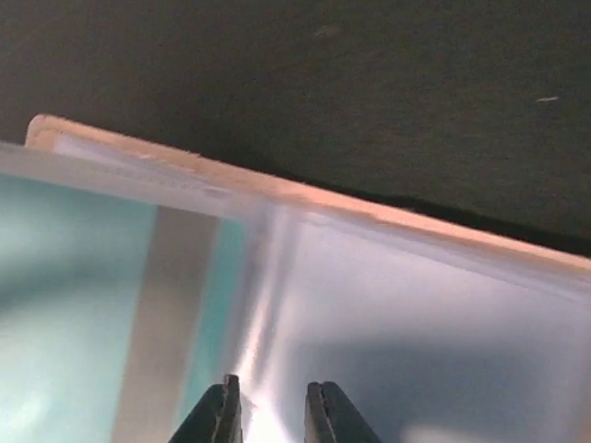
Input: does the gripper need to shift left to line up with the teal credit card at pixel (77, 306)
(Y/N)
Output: Y.
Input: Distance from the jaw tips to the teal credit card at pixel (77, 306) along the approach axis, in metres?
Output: Looking down the gripper's axis, the fingertips are behind the teal credit card at pixel (77, 306) by 0.008 m.
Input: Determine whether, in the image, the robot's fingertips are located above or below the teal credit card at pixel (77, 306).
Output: The robot's fingertips appear below the teal credit card at pixel (77, 306) in the image.
